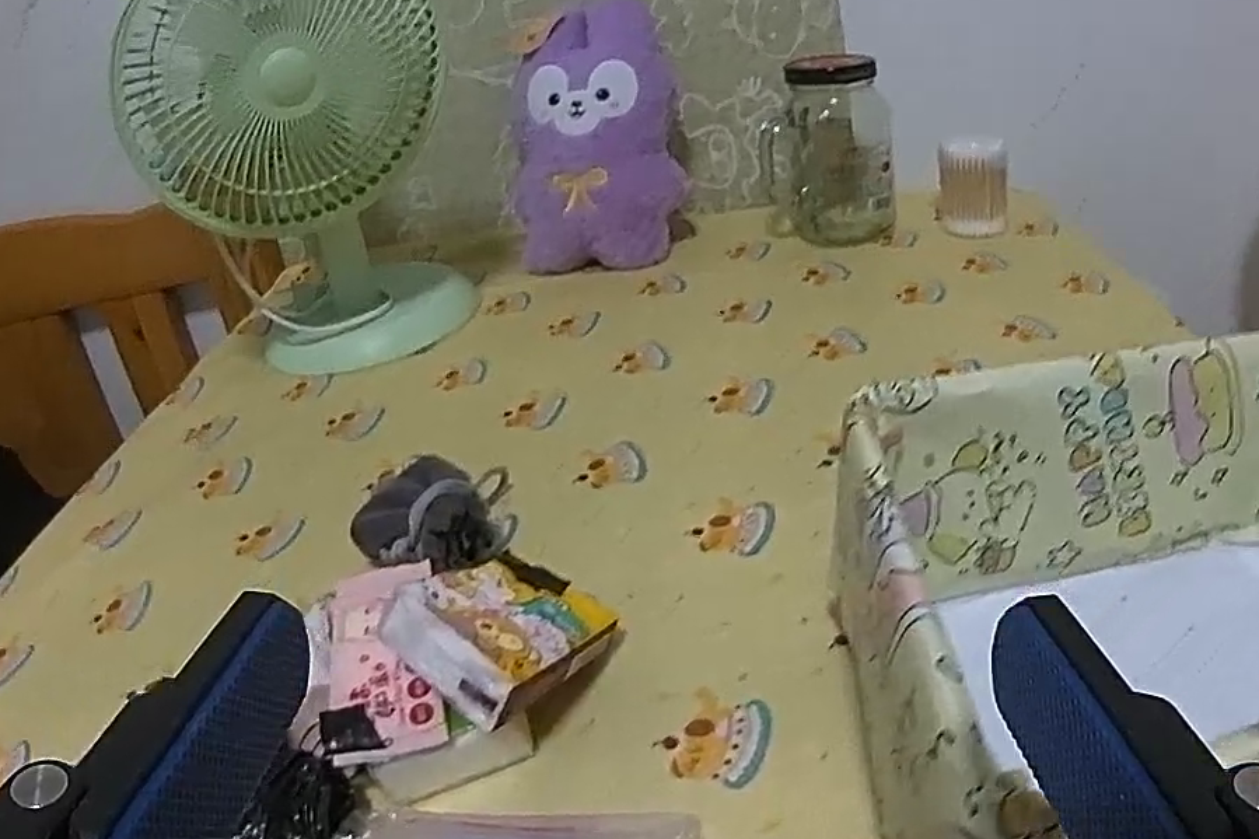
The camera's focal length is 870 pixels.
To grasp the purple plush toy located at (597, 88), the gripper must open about 118 mm.
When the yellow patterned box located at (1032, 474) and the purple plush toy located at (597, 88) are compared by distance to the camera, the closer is the yellow patterned box.
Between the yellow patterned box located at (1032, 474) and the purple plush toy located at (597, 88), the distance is 484 mm.
